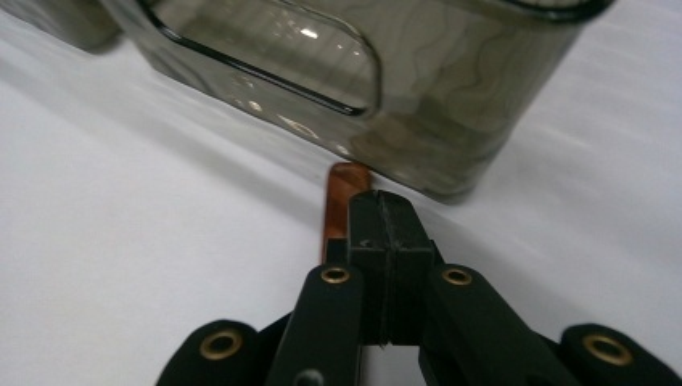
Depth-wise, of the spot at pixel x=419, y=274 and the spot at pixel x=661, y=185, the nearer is the spot at pixel x=419, y=274.
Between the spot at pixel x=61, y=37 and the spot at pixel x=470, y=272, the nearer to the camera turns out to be the spot at pixel x=470, y=272.
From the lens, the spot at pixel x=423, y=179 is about 11.4 centimeters away.
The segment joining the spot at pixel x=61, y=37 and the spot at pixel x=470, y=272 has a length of 20.1 centimeters.
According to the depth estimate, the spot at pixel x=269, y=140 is 13.7 centimeters from the camera.
